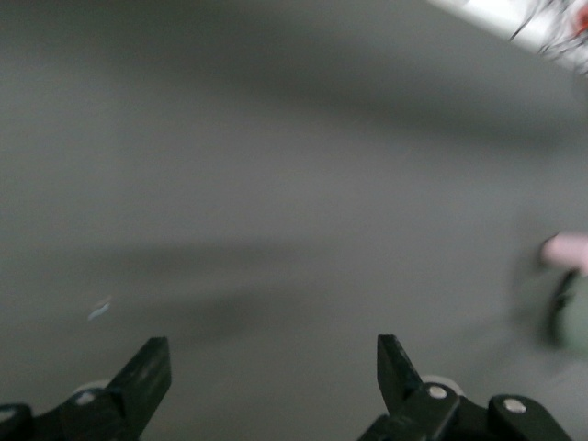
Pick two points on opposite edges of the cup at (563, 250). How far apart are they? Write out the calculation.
Real size ≈ 9.2 cm
Opposite edges: (563, 232), (563, 268)
Apparent size = 268 - 232 = 36 px
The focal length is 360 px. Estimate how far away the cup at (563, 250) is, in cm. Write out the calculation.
Depth = focal length × real size / apparent size = 360 × 9.2 / 36 = 92.0 cm
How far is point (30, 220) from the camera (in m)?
0.313
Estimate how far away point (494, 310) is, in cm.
73.4
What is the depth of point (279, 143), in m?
0.433
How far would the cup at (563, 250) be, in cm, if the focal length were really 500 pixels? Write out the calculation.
Depth = focal length × real size / apparent size = 500 × 9.2 / 36 = 127.8 cm
